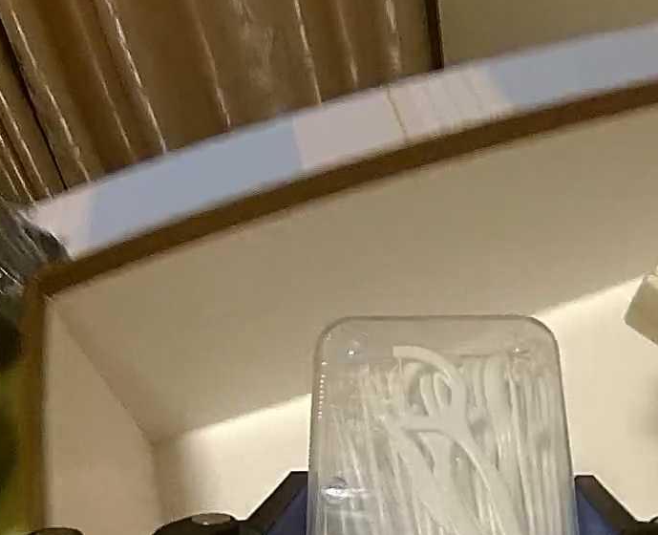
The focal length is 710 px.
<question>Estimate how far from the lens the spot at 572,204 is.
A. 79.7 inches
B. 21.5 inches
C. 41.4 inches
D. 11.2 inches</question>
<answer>D</answer>
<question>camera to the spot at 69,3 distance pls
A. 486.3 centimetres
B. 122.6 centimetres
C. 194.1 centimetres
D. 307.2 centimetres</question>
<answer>B</answer>
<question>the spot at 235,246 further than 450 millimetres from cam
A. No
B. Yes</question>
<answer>A</answer>
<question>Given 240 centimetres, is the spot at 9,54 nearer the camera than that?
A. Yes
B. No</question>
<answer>A</answer>
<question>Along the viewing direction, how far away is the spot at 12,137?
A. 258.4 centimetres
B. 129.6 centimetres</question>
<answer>B</answer>
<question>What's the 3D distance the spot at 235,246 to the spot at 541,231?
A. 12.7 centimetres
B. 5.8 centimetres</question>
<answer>A</answer>
